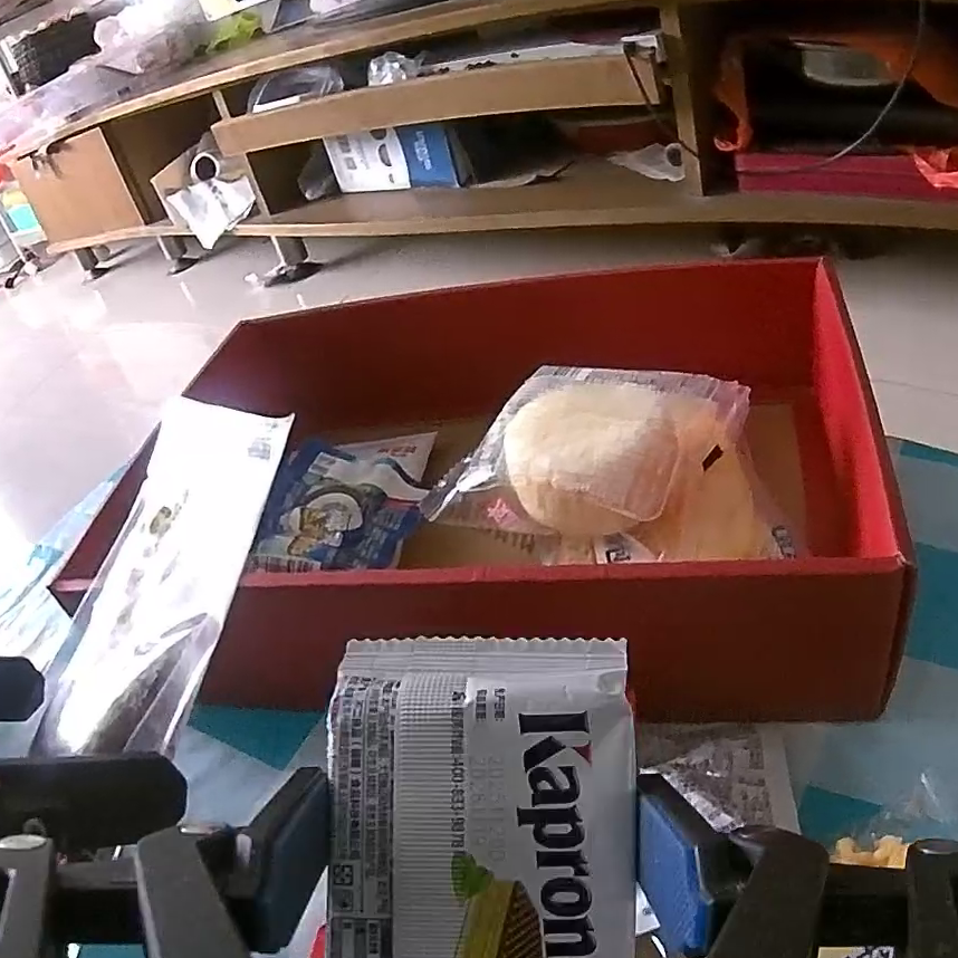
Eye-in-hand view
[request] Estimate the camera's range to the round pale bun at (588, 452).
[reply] 26.8 centimeters
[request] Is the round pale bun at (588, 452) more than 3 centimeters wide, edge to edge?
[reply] yes
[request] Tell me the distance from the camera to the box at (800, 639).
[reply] 21.6 centimeters
